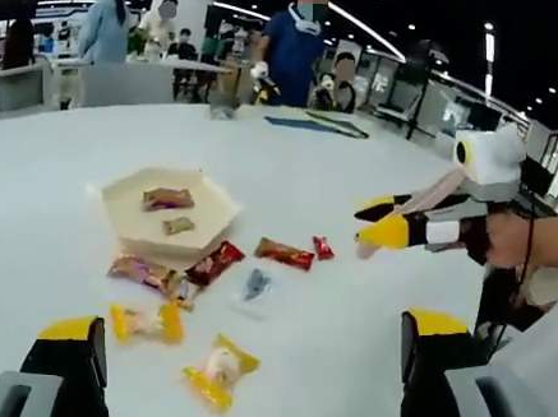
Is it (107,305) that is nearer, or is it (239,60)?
(107,305)

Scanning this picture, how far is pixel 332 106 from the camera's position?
1729 mm

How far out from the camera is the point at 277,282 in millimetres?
353

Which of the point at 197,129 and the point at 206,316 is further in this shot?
the point at 197,129

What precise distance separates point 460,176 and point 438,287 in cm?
28.9

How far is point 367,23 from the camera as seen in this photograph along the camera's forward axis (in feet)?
15.185

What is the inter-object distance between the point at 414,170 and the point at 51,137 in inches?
51.40

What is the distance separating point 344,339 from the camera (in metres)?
0.297

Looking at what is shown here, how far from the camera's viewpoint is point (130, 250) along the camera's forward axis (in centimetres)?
30.2

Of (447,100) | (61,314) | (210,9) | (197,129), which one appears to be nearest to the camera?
(61,314)

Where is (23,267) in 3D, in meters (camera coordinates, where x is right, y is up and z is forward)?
(-0.314, -0.082, 0.219)

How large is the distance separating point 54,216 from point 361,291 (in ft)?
1.580

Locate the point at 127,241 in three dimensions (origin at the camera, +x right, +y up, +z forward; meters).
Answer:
(-0.186, -0.044, 0.296)

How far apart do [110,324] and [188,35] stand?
516.4 centimetres

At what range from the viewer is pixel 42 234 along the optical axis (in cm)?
27.3

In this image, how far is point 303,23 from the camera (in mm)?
1292

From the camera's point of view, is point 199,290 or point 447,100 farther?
point 447,100

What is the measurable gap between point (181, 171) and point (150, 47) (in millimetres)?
3055

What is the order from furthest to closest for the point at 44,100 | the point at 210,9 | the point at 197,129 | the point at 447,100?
the point at 447,100
the point at 210,9
the point at 44,100
the point at 197,129

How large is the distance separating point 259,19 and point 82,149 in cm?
616.1

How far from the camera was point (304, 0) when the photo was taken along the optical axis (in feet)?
4.132

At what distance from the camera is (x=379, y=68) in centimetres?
521.5

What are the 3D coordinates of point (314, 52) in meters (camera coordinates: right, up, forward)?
(0.240, 0.934, 1.440)
